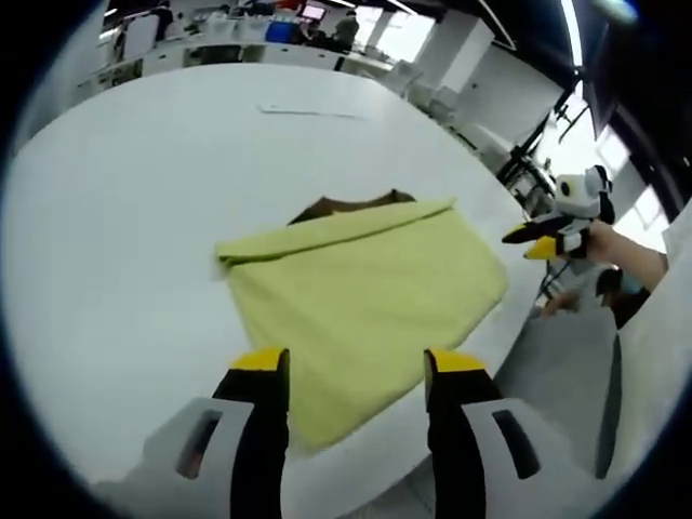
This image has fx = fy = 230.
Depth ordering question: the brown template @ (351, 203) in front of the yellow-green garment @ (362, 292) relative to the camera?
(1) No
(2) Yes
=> 1
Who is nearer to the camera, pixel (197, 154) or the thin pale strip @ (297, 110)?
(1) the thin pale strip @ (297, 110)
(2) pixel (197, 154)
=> 2
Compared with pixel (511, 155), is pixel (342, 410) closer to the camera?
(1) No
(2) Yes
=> 2
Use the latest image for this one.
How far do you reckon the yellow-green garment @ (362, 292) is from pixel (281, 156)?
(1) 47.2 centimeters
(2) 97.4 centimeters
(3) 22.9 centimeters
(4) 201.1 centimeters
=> 3
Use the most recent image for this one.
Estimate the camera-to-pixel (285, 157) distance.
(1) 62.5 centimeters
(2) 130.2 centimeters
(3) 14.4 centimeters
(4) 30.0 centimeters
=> 4
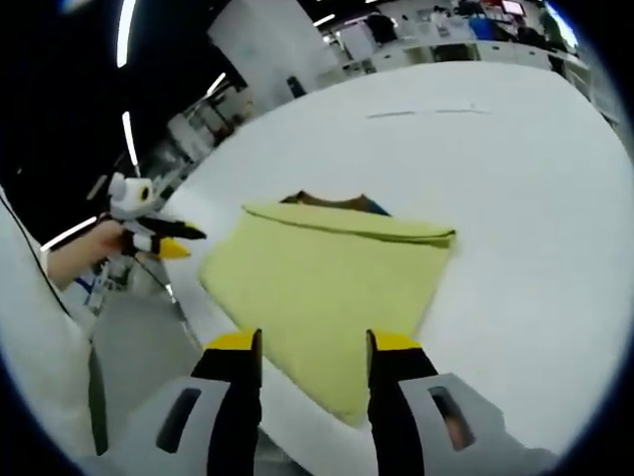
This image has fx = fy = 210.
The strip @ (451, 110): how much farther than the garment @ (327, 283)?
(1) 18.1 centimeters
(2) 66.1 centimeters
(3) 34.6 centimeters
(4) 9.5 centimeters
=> 4
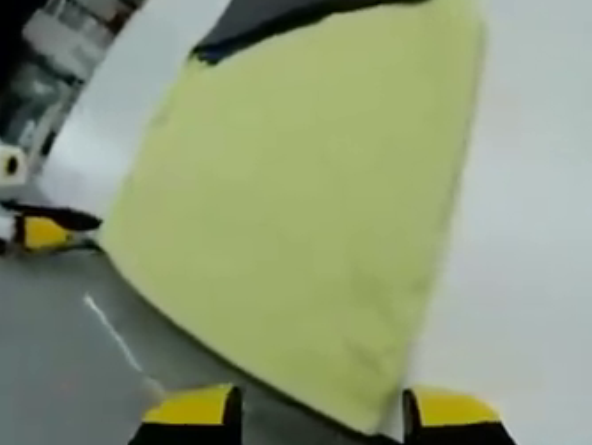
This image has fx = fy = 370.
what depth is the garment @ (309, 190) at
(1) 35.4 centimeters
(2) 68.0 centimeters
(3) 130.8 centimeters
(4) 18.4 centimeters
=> 4
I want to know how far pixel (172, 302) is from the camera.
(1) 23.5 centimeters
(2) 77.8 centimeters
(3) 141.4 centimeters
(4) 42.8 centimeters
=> 1
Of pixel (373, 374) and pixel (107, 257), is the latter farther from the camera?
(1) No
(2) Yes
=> 2
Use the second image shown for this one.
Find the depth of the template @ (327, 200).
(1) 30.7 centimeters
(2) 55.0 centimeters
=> 1
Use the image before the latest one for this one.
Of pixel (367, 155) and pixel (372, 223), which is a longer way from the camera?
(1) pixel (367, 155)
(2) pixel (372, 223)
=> 1
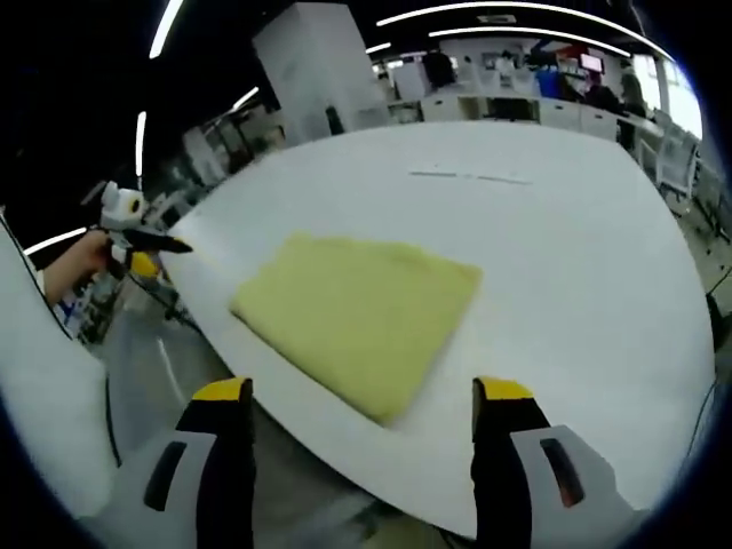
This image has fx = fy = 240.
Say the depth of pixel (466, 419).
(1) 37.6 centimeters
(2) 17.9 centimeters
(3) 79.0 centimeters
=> 2
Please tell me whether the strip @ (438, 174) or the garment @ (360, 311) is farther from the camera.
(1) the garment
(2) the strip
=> 2
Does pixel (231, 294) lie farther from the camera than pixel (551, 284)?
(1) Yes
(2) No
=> 1
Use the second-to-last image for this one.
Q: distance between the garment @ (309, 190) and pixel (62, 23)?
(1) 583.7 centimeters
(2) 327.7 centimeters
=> 1
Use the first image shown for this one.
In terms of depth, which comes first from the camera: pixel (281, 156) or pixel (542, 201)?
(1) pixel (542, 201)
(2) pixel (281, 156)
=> 2
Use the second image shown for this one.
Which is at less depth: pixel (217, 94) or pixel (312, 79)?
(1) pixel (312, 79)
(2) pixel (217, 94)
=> 1
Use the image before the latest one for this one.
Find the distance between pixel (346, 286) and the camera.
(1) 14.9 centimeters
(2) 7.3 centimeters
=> 1
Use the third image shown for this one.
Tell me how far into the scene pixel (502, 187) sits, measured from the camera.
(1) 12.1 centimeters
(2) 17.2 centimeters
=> 1
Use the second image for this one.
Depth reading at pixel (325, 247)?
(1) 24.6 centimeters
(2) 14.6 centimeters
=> 1
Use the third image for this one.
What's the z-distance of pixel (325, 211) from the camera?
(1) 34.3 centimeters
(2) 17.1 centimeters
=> 2
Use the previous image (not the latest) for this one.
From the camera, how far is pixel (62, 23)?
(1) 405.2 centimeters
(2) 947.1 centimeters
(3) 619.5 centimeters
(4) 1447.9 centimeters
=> 1
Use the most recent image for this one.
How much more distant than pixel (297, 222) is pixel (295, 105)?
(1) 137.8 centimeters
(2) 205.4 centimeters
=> 2
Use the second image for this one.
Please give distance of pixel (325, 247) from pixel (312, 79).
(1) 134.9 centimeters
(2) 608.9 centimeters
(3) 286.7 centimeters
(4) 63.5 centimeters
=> 3
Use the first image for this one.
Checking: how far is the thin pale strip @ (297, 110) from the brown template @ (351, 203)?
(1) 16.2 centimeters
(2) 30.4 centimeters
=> 2
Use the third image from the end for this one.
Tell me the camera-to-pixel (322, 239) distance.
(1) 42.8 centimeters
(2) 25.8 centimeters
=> 2
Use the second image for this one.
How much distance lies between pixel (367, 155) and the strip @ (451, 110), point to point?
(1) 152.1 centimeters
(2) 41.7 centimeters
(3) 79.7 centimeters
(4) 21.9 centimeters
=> 4
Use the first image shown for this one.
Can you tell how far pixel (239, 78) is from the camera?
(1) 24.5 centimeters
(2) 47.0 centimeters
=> 2
